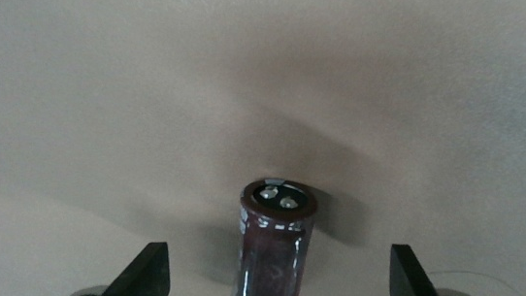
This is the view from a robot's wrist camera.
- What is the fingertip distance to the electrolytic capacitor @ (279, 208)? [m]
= 0.039
